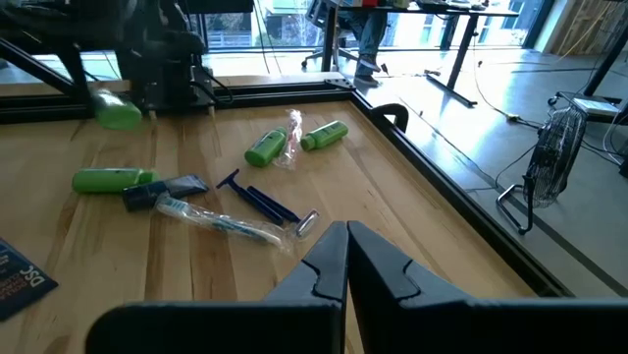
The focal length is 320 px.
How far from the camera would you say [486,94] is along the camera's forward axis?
322.1 cm

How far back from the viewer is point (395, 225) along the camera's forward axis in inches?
16.69

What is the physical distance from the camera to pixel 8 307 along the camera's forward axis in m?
0.287

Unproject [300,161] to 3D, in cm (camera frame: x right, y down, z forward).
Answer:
(-3.2, -2.4, 52.2)

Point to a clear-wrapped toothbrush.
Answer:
[221,225]

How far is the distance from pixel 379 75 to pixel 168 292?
347.6 cm

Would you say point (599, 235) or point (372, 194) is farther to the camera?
point (599, 235)

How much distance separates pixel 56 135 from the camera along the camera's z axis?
520mm

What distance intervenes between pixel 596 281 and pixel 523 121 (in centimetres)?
172.8

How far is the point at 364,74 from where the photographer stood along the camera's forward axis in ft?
10.692

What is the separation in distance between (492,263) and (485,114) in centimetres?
289.2

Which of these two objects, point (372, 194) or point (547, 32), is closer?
point (372, 194)

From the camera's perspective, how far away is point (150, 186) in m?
0.408

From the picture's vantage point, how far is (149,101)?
1.931 feet

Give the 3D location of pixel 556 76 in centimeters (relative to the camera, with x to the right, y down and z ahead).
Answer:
(297.4, -125.5, 394.5)

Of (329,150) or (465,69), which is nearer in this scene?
(329,150)

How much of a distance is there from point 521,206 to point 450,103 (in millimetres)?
1483

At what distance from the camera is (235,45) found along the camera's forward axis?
3607 millimetres
